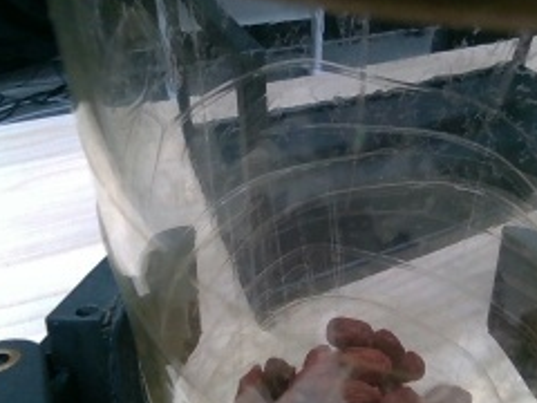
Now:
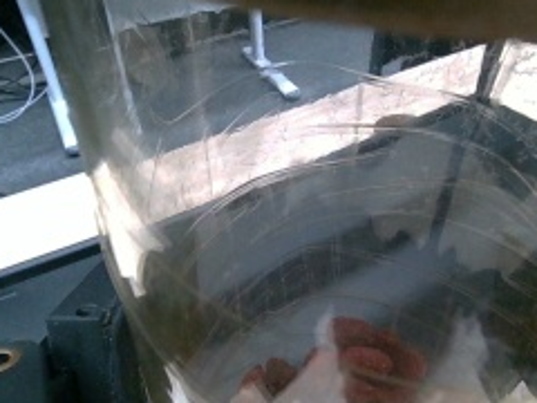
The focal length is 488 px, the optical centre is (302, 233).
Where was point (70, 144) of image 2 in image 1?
hidden
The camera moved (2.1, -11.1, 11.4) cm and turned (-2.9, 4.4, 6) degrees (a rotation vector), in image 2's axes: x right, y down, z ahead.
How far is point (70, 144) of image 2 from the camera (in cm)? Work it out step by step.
Same point in image 1: hidden, so can't triangulate
Depth ≈ 157.9 cm
